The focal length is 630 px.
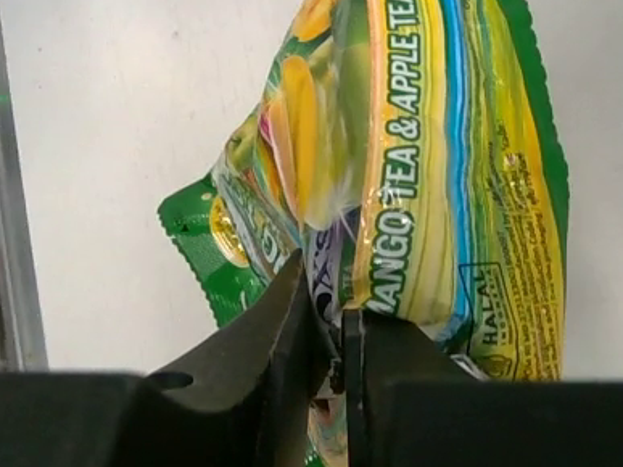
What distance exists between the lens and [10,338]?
426mm

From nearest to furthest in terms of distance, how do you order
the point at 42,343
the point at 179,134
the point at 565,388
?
the point at 565,388
the point at 179,134
the point at 42,343

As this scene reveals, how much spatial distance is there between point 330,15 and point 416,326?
0.066 m

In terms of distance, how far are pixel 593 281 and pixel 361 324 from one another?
22.2 cm

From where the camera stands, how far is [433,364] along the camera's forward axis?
83mm

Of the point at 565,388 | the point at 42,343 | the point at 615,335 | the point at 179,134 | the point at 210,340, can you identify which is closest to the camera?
the point at 565,388

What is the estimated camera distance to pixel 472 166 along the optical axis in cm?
10.5

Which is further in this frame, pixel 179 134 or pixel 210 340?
pixel 179 134

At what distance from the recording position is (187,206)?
0.736 ft

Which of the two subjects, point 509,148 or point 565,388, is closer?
point 565,388

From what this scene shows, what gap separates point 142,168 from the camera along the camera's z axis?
393 mm

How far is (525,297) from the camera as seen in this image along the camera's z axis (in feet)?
0.356

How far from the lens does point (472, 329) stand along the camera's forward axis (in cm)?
10.4

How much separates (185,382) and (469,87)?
0.224 ft

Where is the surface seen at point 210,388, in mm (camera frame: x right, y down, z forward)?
(-11, 17, 73)

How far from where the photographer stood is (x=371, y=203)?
4.07 inches

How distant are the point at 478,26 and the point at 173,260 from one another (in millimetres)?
294

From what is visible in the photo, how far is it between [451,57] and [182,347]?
295 millimetres

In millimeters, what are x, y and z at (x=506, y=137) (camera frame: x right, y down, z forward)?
(34, -17, 108)

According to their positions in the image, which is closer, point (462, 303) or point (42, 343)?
point (462, 303)

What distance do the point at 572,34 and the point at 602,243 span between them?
10.5 cm

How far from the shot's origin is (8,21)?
17.76 inches

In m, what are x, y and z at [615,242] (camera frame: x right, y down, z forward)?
(0.142, 0.004, 0.284)
